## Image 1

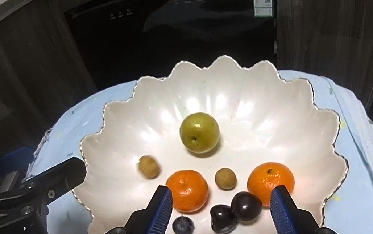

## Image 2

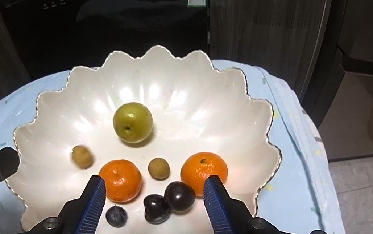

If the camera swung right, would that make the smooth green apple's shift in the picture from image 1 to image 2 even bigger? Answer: yes
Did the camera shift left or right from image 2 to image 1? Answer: left
